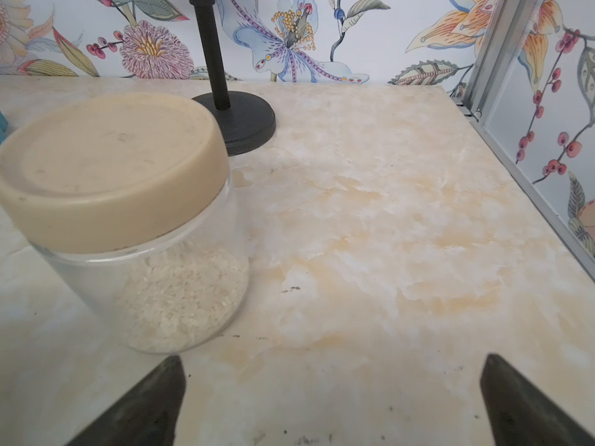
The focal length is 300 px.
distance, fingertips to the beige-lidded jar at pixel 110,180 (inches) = 3.9
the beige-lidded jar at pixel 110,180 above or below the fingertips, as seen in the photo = above
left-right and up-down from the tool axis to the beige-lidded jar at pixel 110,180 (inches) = 3.1 left, 1.9 up
